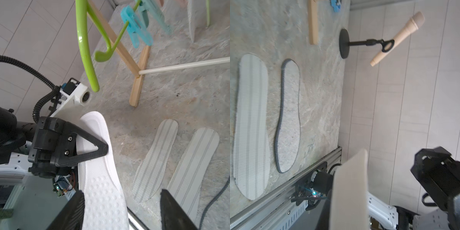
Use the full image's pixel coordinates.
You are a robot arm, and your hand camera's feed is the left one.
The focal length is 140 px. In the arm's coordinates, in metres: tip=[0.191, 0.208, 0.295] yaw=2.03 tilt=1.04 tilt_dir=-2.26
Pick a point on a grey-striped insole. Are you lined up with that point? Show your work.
Grey-striped insole: at (155, 156)
Going straight down, the gripper lands at: (195, 189)
Gap right in the picture ≈ -0.085 m
Gap up in the picture ≈ 0.074 m
Picture right, in the arm's axes = (cos(yaw), sin(yaw)) = (cos(2.03), sin(2.03)) = (-0.443, 0.896)
Picture up, in the arm's axes = (-sin(yaw), cos(yaw)) = (-0.896, -0.443)
Move = gap right · picture right + gap up · picture up = -0.085 · (-0.443, 0.896) + 0.074 · (-0.896, -0.443) = (-0.029, -0.109) m
New position = tip + move = (0.191, 0.208) + (-0.029, -0.109) = (0.162, 0.099) m
Length of the move = √((-0.029)² + (-0.109)²) = 0.113 m
Lined up (within 0.02 m)? 0.113 ≥ 0.02, so no
